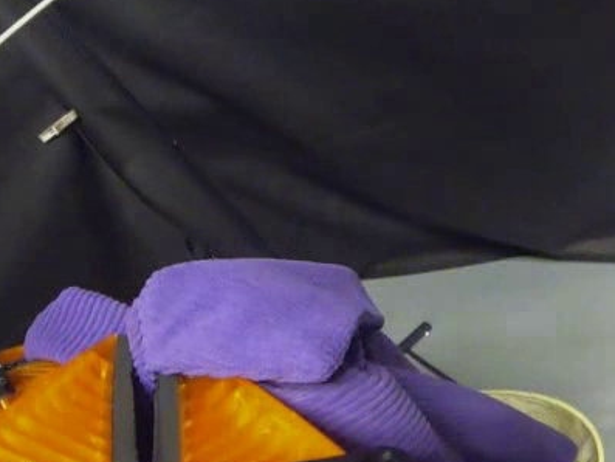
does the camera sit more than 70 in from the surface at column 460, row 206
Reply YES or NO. NO.
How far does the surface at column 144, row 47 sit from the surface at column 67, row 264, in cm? 56.1 cm.
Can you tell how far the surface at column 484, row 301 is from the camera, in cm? 98.5 cm.
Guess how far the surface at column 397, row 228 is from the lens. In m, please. 1.006 m.
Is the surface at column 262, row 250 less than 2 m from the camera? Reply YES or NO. YES.
